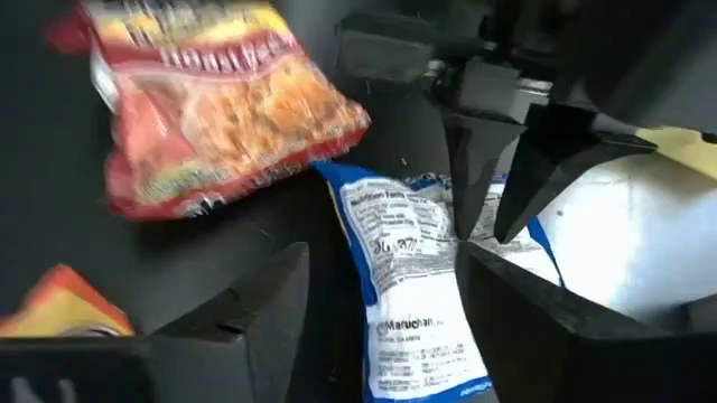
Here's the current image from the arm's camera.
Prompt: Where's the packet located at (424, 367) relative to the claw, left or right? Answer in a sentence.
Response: From the hand's current position, the packet located at (424, 367) is to the right.

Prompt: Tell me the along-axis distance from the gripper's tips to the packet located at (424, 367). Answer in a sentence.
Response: For the fingertips to be even with the packet located at (424, 367), the arm must advance 0.012 m.

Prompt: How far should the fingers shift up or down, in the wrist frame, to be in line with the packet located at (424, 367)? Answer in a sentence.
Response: According to the wrist camera, the packet located at (424, 367) sits relative to the claw's center line at 0.054 m down.

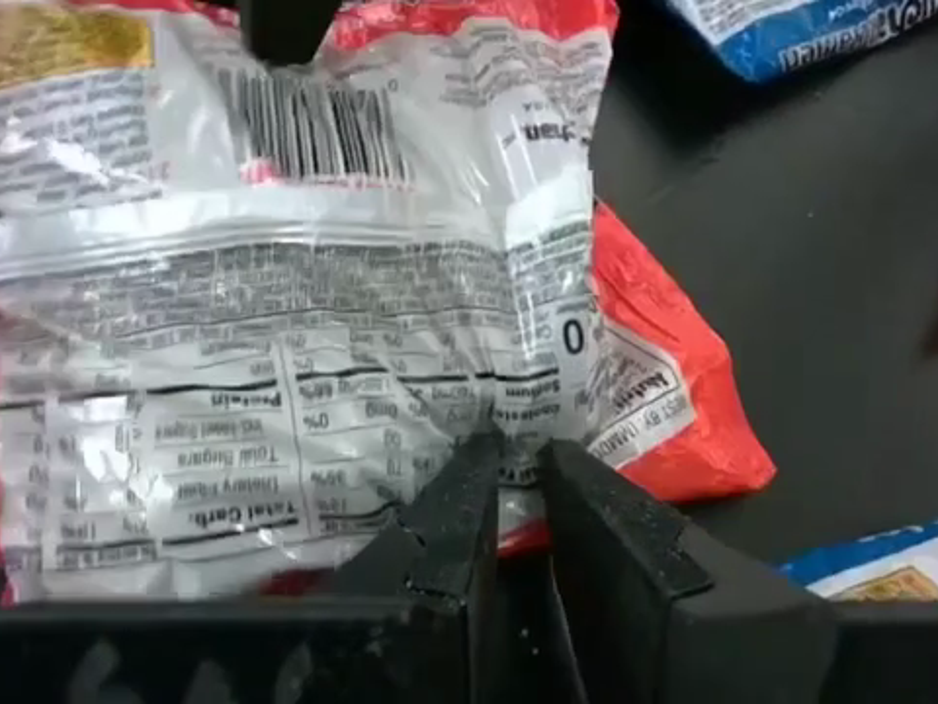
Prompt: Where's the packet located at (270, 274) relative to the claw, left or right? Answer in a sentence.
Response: From the hand's current position, the packet located at (270, 274) is to the left.

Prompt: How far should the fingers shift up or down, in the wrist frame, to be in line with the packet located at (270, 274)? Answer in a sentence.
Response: According to the wrist camera, the packet located at (270, 274) sits relative to the claw's center line at 0.035 m up.

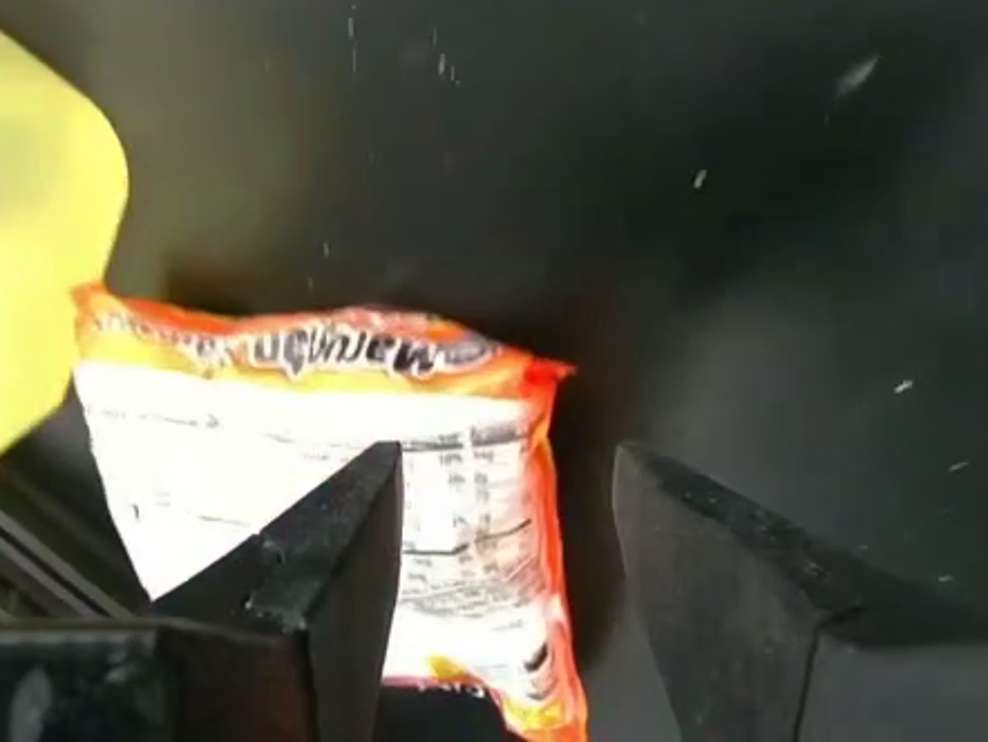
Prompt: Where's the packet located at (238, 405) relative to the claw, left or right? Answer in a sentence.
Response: From the hand's current position, the packet located at (238, 405) is to the left.

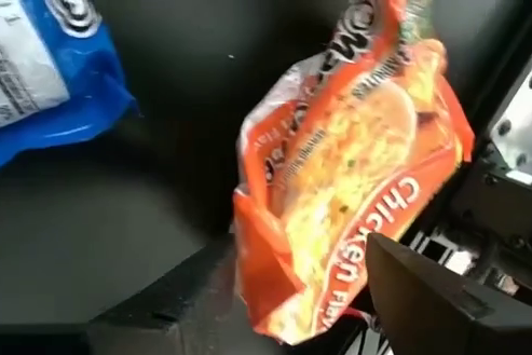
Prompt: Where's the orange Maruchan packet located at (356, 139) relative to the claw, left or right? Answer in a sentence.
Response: From the hand's current position, the orange Maruchan packet located at (356, 139) is to the right.

